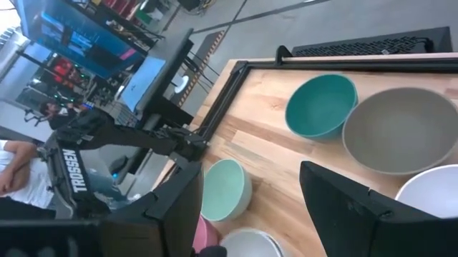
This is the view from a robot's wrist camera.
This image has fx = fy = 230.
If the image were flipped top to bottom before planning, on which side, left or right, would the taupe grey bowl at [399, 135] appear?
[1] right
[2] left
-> [1] right
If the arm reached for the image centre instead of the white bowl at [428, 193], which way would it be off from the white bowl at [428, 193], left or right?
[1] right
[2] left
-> [2] left
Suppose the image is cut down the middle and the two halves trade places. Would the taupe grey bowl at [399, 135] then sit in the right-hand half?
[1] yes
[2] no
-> [2] no
